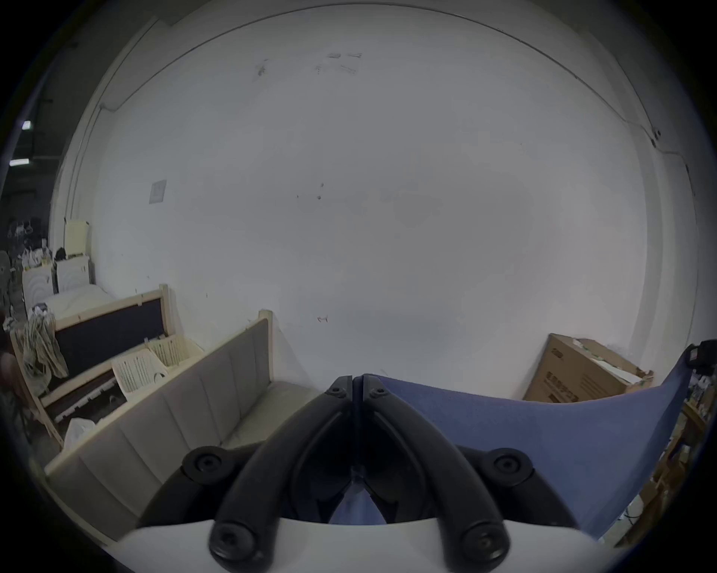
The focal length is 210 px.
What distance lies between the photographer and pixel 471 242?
2.762 feet

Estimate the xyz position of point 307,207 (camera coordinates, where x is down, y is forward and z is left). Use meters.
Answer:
(-0.357, 0.891, 0.231)

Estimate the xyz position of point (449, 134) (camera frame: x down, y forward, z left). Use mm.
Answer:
(-706, 757, -420)

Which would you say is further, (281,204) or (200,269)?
(200,269)

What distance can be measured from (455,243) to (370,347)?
61.0 centimetres

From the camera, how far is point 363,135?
80.4 centimetres

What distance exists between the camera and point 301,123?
810mm

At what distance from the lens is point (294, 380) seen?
3.453 feet

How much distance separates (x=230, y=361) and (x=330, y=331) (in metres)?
0.477

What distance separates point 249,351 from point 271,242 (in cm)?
50.3

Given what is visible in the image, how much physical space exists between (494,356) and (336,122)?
4.576 feet

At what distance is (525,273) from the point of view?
0.829 m

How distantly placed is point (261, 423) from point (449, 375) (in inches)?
35.89

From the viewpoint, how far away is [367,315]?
95.3 cm

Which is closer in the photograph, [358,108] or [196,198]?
[358,108]

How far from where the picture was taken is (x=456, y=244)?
852 mm

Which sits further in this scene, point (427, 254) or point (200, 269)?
point (200, 269)

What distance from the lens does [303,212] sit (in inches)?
35.32

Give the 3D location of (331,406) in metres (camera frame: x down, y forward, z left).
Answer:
(0.049, 0.078, 0.011)

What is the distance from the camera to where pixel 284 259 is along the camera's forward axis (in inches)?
37.16

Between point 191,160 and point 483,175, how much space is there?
1.607 metres
